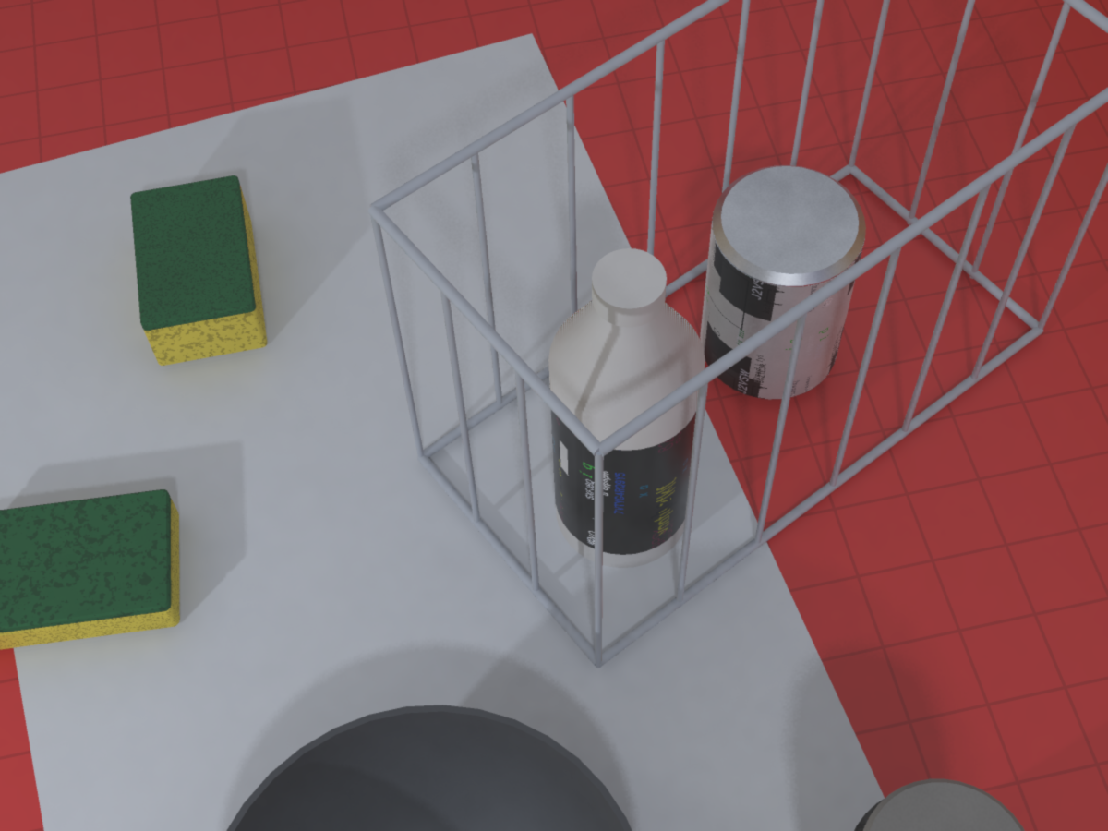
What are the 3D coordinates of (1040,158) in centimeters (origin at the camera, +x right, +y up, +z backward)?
(28.4, 15.0, -90.5)

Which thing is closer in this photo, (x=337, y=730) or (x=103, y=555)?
(x=337, y=730)

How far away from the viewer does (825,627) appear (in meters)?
0.755

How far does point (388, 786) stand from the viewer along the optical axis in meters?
0.688

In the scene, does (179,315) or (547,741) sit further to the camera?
(179,315)

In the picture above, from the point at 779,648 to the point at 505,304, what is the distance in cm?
24.7

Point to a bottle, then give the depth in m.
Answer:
(608, 391), 0.648 m

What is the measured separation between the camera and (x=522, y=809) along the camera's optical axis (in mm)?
685

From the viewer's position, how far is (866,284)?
0.860 meters

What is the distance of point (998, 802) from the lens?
56.8cm

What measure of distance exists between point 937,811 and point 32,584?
43.7cm

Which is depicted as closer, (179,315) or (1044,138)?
(1044,138)

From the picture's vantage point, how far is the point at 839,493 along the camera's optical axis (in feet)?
2.601

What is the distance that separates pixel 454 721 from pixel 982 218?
1.427ft

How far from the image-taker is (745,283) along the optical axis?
29.16 inches

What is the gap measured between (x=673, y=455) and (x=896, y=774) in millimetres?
183

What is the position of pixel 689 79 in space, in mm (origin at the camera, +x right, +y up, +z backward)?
(82, 205, -943)

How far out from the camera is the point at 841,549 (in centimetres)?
77.6
